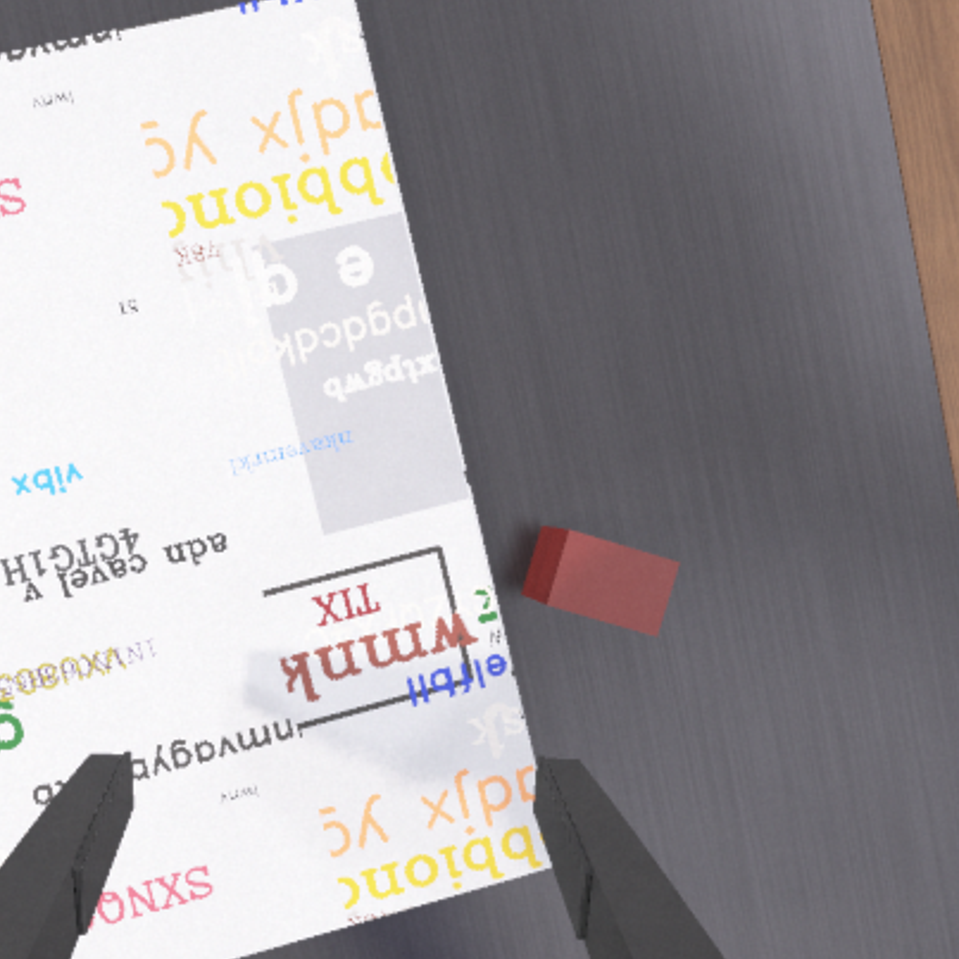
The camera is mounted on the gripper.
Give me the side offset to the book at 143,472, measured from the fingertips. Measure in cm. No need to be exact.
Left by 5cm.
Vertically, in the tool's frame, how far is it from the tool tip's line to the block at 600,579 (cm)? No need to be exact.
Up by 2cm.
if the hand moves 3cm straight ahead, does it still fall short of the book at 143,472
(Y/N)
Y.
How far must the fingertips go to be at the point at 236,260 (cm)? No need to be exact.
~12cm.
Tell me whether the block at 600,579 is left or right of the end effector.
Right.
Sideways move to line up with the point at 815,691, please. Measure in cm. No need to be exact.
Right by 13cm.
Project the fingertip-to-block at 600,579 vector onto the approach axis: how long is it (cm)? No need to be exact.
~7cm.
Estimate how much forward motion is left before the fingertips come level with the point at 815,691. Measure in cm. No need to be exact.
~9cm.
